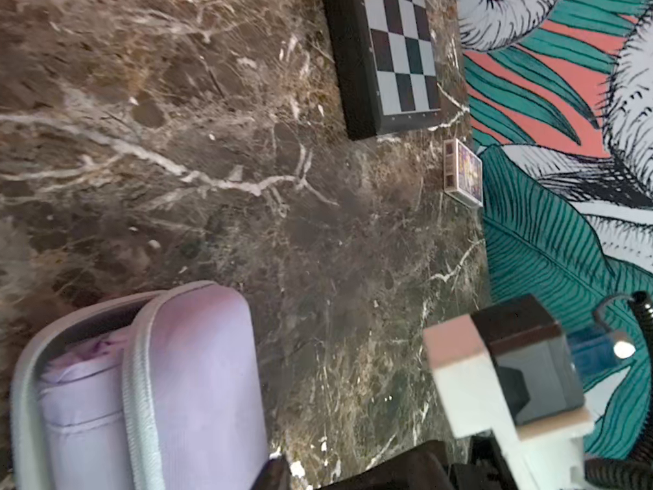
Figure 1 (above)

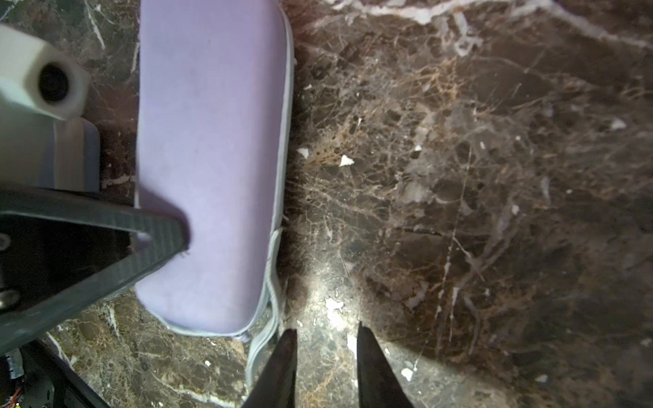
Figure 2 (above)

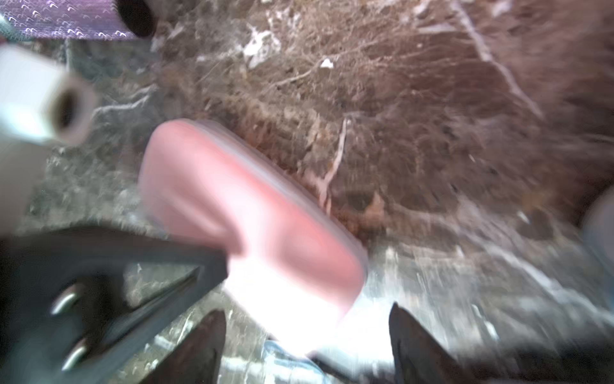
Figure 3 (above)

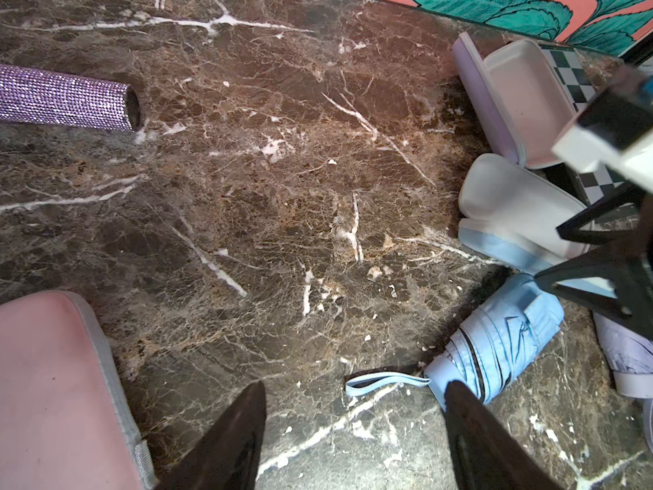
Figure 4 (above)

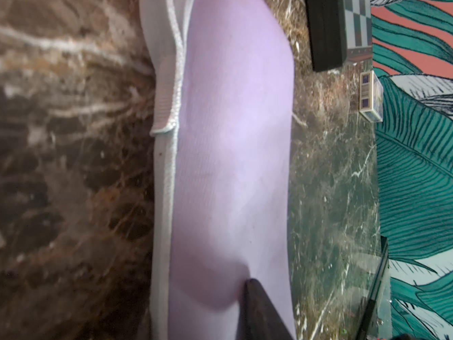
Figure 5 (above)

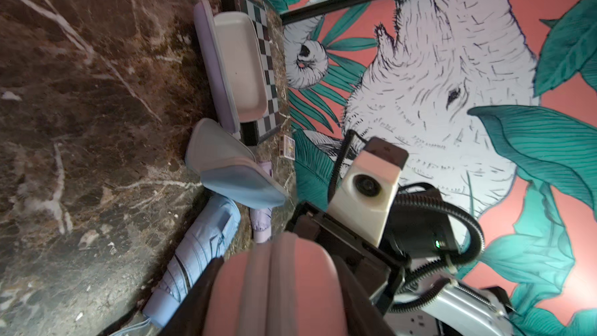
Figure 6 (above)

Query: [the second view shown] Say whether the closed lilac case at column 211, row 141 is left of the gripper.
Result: yes
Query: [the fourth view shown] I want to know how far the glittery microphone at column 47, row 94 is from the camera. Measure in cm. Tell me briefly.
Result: That's 21.0 centimeters.
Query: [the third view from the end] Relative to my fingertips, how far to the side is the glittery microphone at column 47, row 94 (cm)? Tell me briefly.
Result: Roughly 23.3 centimeters left for the glittery microphone at column 47, row 94.
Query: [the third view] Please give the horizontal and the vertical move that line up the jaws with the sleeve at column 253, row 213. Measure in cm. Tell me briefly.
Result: Shift 3.2 centimeters left and 2.2 centimeters up.
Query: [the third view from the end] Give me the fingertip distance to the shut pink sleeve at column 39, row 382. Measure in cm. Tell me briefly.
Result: About 19.3 centimeters straight-line.
